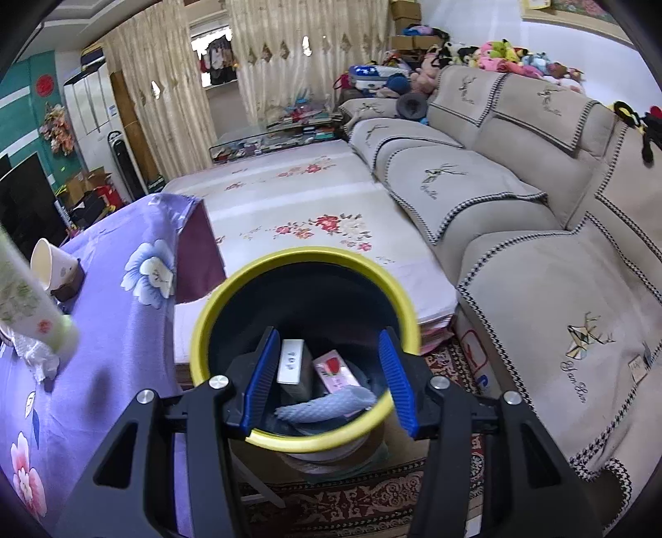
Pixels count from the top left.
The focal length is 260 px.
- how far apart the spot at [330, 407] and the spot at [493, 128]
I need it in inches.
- about 58.1 in
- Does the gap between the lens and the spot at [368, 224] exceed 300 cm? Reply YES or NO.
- NO
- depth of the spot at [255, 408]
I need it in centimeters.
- about 7.2 cm
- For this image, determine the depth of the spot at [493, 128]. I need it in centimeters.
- about 99.4 cm
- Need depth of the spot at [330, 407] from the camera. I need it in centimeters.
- about 30.5 cm
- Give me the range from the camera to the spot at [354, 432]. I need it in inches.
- about 6.6 in
